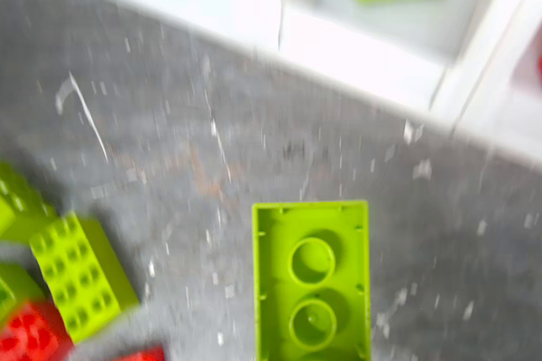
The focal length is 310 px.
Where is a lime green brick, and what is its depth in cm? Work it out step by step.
Pixel: (84, 275)
Endpoints: (56, 221), (107, 323)
Apparent size = sqrt((107 - 56)^2 + (323 - 221)^2) = 114 px
Actual size ≈ 6.6 cm
Distance = focal length * actual size / apparent size = 310 * 6.6 / 114 = 17.9 cm
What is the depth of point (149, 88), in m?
0.219
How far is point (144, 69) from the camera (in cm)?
22.3
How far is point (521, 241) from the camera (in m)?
0.180
